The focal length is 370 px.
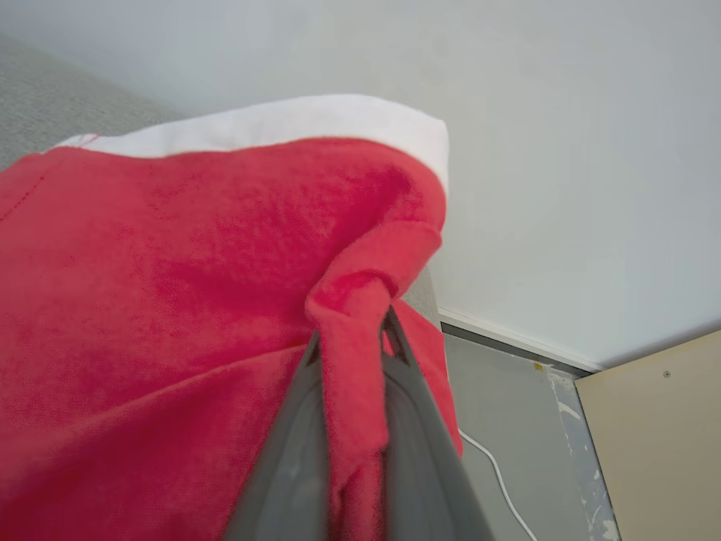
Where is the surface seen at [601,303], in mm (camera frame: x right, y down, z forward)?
(414, 56, 616)

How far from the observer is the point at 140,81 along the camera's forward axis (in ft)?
1.23

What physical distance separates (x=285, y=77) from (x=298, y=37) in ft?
0.12

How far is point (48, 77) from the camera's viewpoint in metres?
0.23

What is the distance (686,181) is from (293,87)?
0.47 m

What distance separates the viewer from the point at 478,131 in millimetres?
403

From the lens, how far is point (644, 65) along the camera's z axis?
347 mm

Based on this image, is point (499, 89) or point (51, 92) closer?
point (51, 92)

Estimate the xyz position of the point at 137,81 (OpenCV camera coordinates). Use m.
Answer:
(-0.218, -0.184, 0.374)

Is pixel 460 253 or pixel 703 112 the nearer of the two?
pixel 703 112

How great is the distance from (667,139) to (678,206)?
0.380 feet

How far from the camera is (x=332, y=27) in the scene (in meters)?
0.34

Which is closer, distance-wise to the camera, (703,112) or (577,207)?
(703,112)

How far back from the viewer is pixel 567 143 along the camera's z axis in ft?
1.34

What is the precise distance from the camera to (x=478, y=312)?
0.64 m

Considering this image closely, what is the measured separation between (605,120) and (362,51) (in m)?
0.26

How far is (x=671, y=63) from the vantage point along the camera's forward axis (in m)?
0.34

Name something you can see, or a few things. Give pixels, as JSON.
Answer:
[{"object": "red garment", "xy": [116, 300]}]
